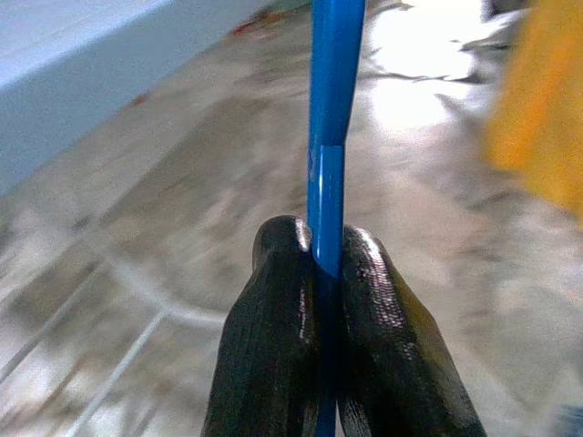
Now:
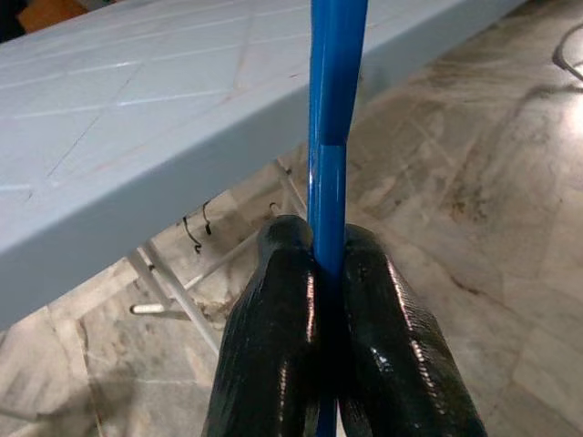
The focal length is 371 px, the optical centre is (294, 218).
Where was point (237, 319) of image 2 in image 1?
on the gripper
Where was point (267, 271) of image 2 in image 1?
on the gripper
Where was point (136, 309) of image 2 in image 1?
out of view
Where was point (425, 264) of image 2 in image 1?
hidden
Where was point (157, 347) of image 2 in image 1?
out of view
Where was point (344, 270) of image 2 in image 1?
on the gripper
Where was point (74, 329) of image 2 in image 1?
out of view
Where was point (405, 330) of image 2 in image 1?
on the gripper
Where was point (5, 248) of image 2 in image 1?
out of view
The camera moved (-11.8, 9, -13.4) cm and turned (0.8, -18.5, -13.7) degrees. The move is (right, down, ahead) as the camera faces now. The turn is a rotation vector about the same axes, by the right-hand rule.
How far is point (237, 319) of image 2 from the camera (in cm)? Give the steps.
Match in image 1: it moves with the camera, so can't triangulate
Estimated depth: about 6.6 cm
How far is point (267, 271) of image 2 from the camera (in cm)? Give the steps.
Match in image 1: it moves with the camera, so can't triangulate
Estimated depth: about 6.9 cm
